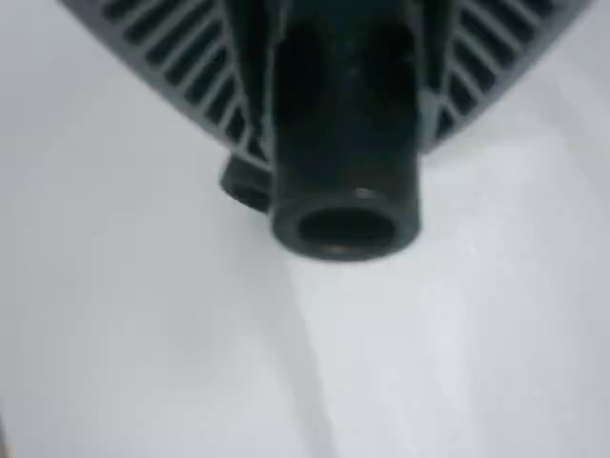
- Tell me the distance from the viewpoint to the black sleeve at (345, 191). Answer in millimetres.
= 71
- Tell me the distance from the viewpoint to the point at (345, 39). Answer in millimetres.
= 77
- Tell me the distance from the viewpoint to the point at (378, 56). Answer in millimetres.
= 77
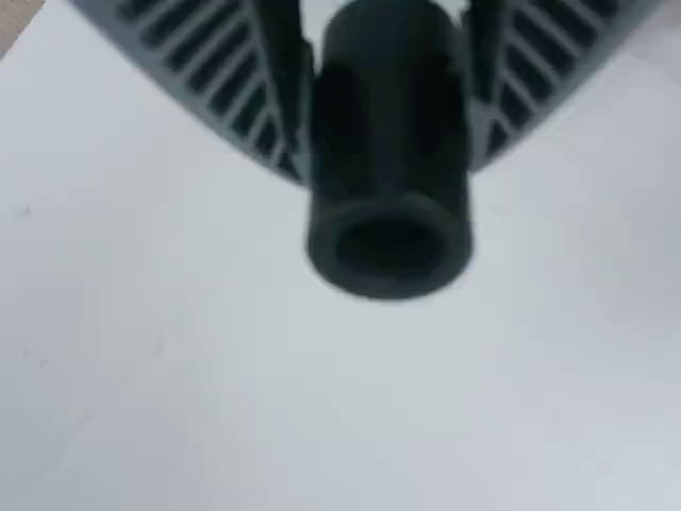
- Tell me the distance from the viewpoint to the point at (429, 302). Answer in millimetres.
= 273
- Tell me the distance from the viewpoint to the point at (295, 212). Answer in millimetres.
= 259
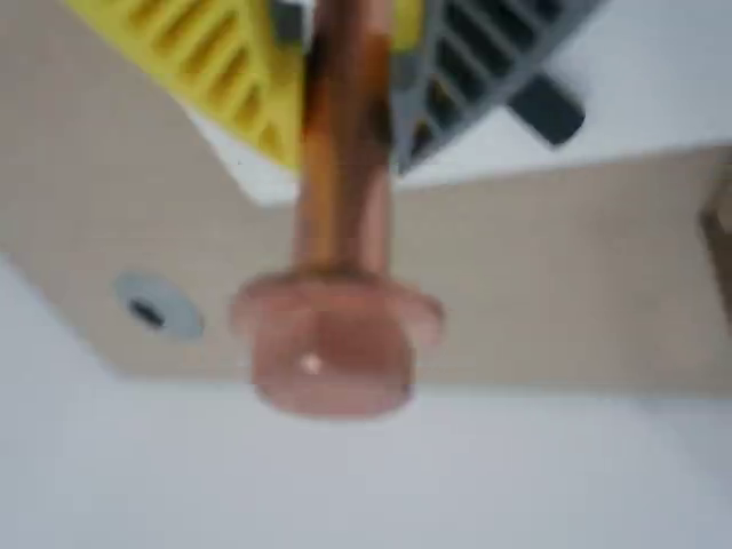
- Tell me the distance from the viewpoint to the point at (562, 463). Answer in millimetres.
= 346
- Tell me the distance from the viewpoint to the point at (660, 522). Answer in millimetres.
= 324
